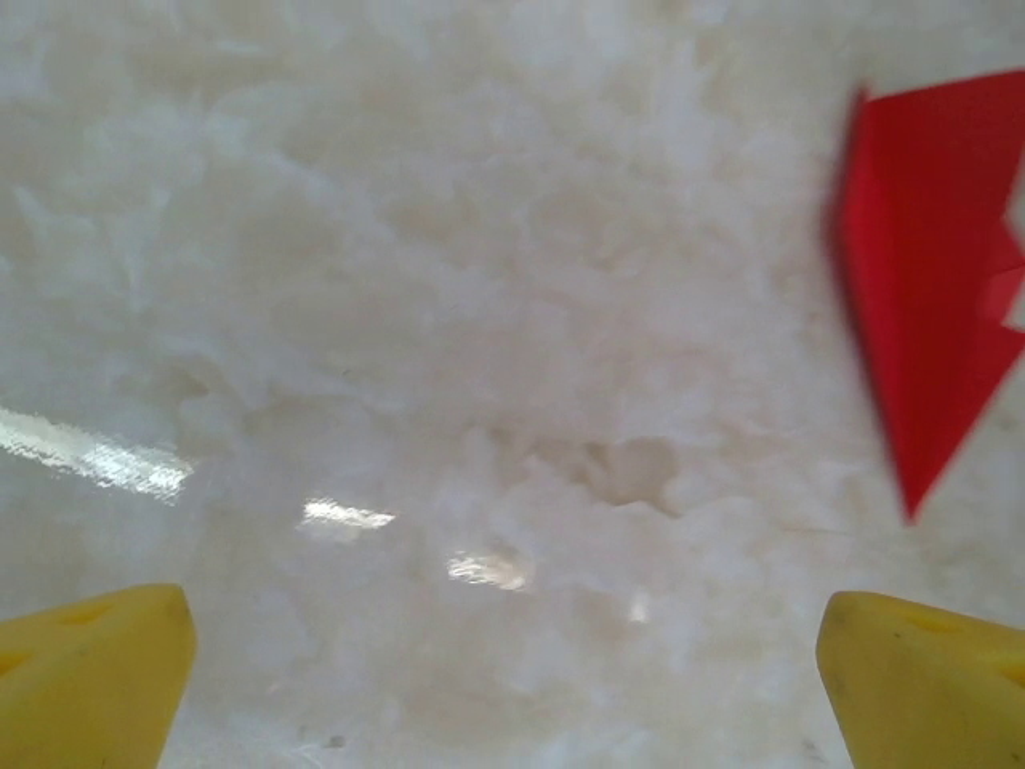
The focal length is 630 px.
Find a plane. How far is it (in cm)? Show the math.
Location: (937, 273)
Opposite edges: (928, 87), (928, 492)
Size in the image = 492 − 87 = 405 px
True size ≈ 17.4 cm
Distance from the camera = focal length × true size / size in the image = 630 × 17.4 / 405 = 27.1 cm
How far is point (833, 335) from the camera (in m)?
0.271
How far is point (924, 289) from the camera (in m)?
0.267
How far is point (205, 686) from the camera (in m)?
0.169
